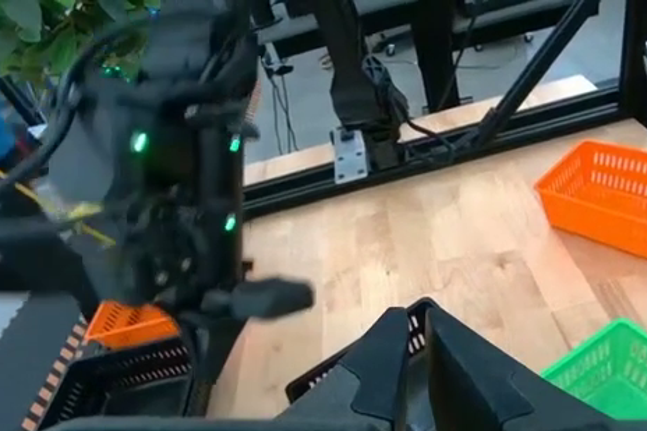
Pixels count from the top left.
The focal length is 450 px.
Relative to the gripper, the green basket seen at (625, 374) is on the right.
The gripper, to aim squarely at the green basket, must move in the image down.
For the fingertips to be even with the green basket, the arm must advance 21.8 centimeters.
